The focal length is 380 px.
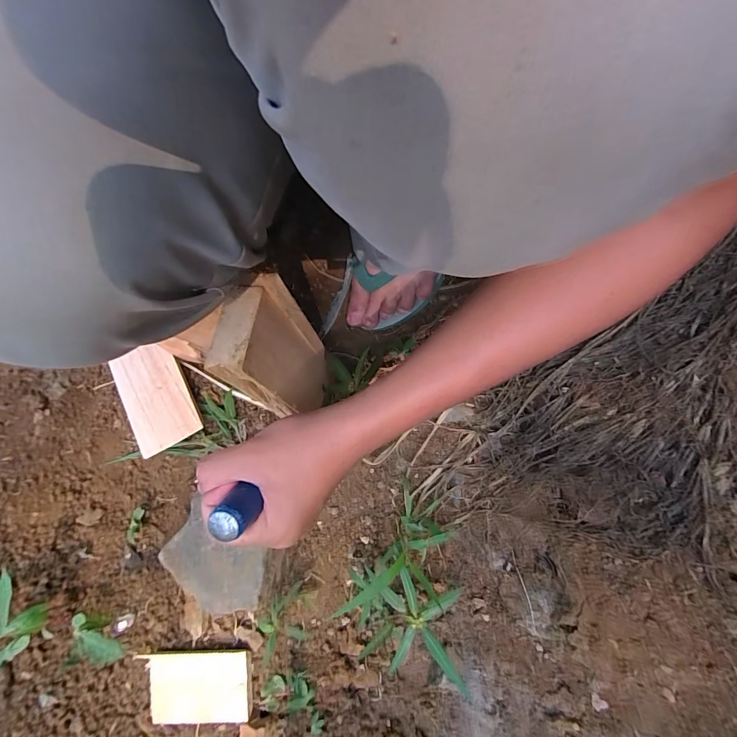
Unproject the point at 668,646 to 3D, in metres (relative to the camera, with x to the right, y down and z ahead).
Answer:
(0.241, 0.224, 0.307)

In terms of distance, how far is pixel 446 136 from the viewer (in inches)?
2.82

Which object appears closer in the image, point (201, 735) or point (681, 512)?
point (681, 512)

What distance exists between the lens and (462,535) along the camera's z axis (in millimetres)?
410

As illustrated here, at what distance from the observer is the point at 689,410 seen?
0.332m

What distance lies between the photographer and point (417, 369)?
0.263 meters

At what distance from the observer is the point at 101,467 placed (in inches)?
17.57

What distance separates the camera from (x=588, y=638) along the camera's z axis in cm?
33.1

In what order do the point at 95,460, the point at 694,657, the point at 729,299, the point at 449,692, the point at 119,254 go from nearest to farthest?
the point at 119,254, the point at 694,657, the point at 729,299, the point at 449,692, the point at 95,460

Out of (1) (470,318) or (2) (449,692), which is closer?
(1) (470,318)

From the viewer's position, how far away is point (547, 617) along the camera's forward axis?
0.368m

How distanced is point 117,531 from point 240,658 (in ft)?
0.621

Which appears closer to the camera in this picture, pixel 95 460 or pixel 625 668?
pixel 625 668

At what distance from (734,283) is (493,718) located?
1.511 ft

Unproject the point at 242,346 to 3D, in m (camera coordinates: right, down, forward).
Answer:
(-0.091, -0.016, 0.278)

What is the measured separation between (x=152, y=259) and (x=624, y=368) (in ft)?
1.270

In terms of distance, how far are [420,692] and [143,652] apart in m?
0.296

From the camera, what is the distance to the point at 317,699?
40.3 cm

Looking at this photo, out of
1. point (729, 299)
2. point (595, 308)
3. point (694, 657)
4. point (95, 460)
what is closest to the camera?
point (595, 308)

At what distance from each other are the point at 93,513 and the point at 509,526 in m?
0.445

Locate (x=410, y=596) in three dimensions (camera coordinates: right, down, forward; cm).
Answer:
(4.1, 21.9, 37.0)

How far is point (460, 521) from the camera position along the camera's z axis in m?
0.407

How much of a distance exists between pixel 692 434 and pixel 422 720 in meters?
0.384
